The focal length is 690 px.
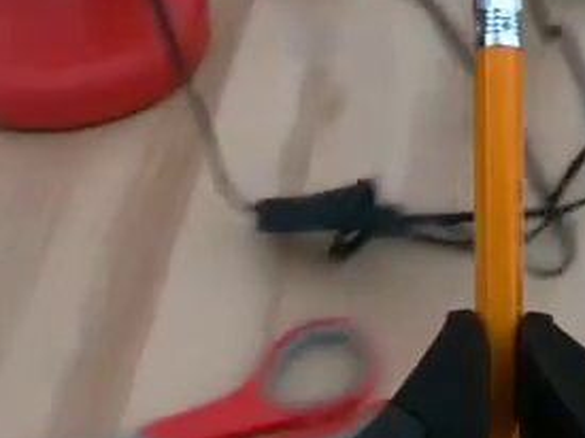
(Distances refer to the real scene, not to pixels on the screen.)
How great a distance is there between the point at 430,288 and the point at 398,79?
12.5cm

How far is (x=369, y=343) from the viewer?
0.27 metres

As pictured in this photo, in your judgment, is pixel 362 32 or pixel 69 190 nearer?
pixel 69 190

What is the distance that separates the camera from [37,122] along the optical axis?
32.4cm

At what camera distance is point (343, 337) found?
10.86 inches

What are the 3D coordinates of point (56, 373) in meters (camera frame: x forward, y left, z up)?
(0.269, 0.083, -0.056)

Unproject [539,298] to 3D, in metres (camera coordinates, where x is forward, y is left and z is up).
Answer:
(0.292, -0.110, -0.036)

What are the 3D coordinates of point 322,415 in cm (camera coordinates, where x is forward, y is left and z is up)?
(25.1, -1.2, -7.1)

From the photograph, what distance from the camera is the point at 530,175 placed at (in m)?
0.33

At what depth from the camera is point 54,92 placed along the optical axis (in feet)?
1.04

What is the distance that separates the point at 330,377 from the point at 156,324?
7.1 centimetres

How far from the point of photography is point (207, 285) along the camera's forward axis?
0.954 ft

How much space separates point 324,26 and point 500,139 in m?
0.29

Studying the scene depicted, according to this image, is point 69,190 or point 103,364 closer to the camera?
point 103,364

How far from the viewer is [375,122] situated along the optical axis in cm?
34.5

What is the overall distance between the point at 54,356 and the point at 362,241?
0.12 m

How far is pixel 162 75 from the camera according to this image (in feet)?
1.10

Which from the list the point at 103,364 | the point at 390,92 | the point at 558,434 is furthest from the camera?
the point at 390,92

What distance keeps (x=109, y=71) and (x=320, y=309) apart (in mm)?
141

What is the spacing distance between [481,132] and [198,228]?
0.699ft

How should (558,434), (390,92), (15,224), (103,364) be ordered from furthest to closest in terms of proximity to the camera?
(390,92) → (15,224) → (103,364) → (558,434)

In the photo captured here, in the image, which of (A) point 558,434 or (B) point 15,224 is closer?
(A) point 558,434

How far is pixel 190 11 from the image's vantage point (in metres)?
0.35
